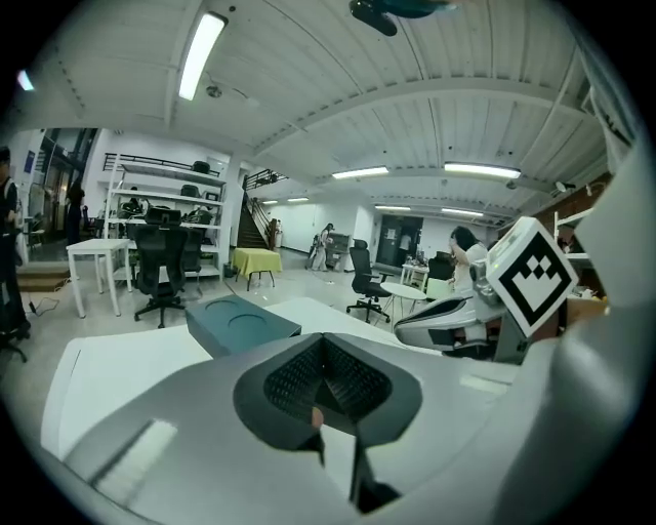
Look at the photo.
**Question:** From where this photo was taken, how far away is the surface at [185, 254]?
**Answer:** Approx. 1626 mm.

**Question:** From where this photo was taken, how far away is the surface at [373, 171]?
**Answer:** Approx. 2604 mm.

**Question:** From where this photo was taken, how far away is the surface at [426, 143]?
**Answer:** Approx. 1876 mm.

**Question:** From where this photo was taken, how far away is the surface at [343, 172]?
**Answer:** Approx. 2920 mm.

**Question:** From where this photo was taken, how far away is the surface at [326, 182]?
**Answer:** Approx. 4226 mm.

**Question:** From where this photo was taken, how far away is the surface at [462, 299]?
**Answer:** Approx. 142 mm.

